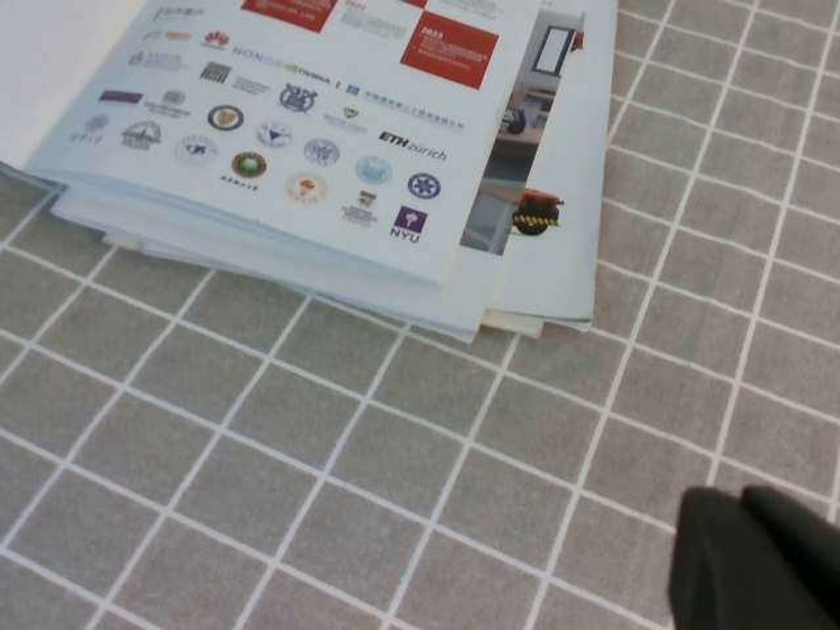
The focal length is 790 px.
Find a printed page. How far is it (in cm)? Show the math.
Pixel: (334, 124)
Endpoints: (120, 42), (492, 143)
Size in the image = √((492 − 120)² + (143 − 42)²) = 385 px
Real size ≈ 20.3 cm
Distance = focal length × real size ÷ size in the image = 790 × 20.3 ÷ 385 = 41.7 cm
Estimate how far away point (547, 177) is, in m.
0.41
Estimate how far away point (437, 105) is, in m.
0.42
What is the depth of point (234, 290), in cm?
36.9
